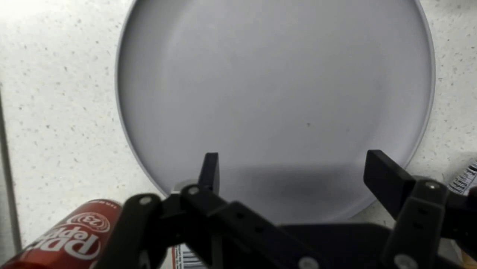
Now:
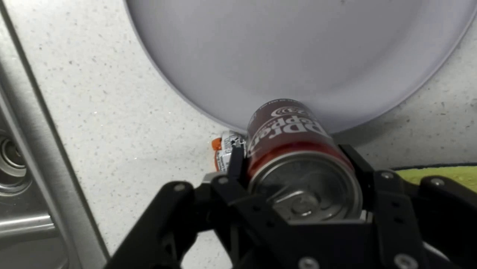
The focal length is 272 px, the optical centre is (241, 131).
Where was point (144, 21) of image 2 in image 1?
[132, 107]
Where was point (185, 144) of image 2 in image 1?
hidden
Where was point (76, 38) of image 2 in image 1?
[60, 106]
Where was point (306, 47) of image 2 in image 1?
[274, 154]
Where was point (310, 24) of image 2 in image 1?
[280, 137]
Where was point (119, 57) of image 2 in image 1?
[99, 130]
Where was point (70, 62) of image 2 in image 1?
[48, 126]
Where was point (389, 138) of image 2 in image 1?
hidden
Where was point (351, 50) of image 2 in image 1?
[312, 164]
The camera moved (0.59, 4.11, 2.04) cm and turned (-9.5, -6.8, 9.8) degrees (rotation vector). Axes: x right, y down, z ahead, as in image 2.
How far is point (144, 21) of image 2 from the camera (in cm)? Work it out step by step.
Same point in image 1: (132, 107)
Lens distortion: small
Corrected for the turn = (132, 107) rotated by (9.5, 6.8, -9.8) degrees = (160, 79)
Shift in y = 79 - 21 = 58 px
Pixels from centre = 79 - 131 = -52 px
Depth = (focal length * move down - pixels from centre * move ahead) / shift = (272 * 4.11 - (-52) * 2.04) / 58 = (1117.92 - (-106.08)) / 58 = 1224 / 58 = 21.1 cm
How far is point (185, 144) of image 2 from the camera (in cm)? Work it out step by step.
Same point in image 1: hidden, so can't triangulate
Estimated depth ~ 25.8 cm
